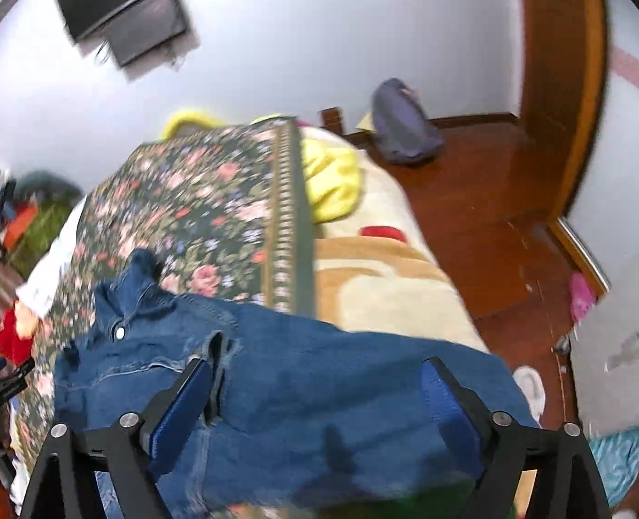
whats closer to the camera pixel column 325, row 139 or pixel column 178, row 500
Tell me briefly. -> Going with pixel column 178, row 500.
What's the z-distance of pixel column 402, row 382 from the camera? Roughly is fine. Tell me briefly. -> The depth is 8 inches.
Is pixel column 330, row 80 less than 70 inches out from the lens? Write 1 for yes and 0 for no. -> 1
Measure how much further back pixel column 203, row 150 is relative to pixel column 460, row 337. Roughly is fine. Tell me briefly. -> 16 inches farther.
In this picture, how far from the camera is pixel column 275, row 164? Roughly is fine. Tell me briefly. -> Maybe 20 inches.
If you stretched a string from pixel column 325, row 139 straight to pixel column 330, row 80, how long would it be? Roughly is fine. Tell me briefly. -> Just about 39 inches.
